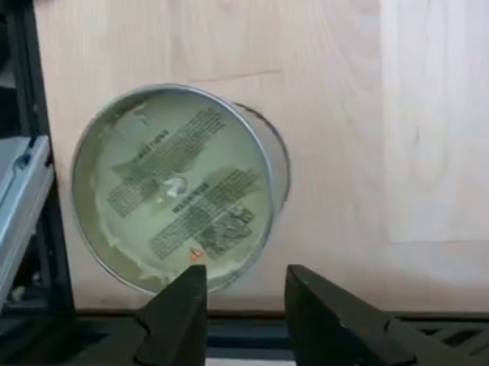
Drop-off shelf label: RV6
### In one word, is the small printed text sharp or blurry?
Blurry

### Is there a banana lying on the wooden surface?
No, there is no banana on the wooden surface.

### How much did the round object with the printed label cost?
Can't tell from the photo.

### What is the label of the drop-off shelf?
The drop-off shelf is labelled RV6.

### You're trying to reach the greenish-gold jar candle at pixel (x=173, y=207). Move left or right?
Left.

